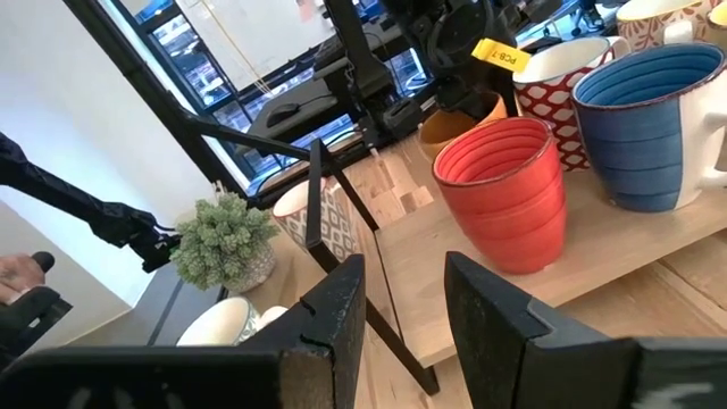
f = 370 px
With focus locked on the green spiky plant ball located at (228, 233), does the blue-rimmed mug located at (640, 151) sit behind the focus or in front of the focus?
A) behind the focus B) in front of the focus
Answer: B
If a depth map placed the green spiky plant ball located at (228, 233) at the distance where the blue-rimmed mug located at (640, 151) really is, would the mapped distance for the green spiky plant ball located at (228, 233) be too low or too high?
A) too high B) too low
Answer: B
Starting at the blue-rimmed mug located at (640, 151) and applying the offset to the green spiky plant ball located at (228, 233) twice, on which side of the green spiky plant ball located at (228, 233) do you land, left or right?
A) right B) left
Answer: B
To centre the red mug located at (520, 206) by extending the frame, which side should I extend, left or right?
A) right B) left
Answer: A
If the gripper drifted off the green spiky plant ball located at (228, 233) and ended up over the blue-rimmed mug located at (640, 151), which way did it drift, left or right?
A) left B) right
Answer: B
